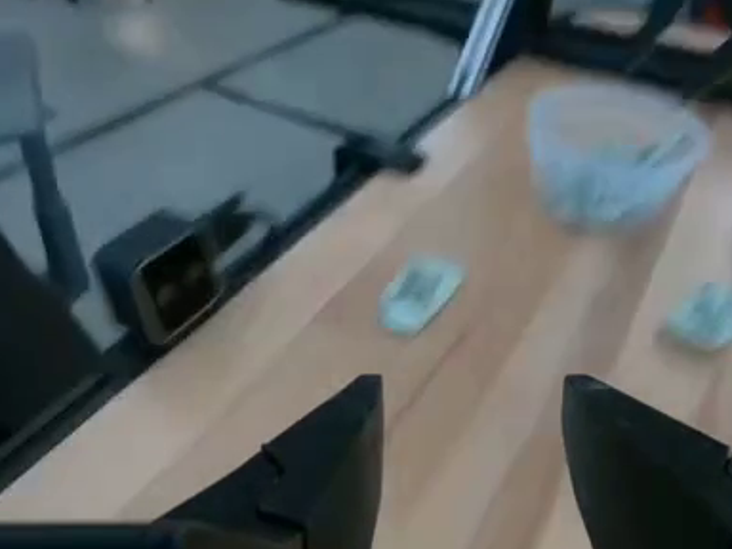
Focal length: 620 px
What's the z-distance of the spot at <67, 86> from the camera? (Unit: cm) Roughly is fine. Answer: 251 centimeters
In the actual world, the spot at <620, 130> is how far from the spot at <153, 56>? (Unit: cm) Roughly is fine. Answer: 274 centimeters
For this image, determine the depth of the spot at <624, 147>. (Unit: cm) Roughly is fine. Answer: 38 centimeters
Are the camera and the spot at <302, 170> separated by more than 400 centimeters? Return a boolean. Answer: false
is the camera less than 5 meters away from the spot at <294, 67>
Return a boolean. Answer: true
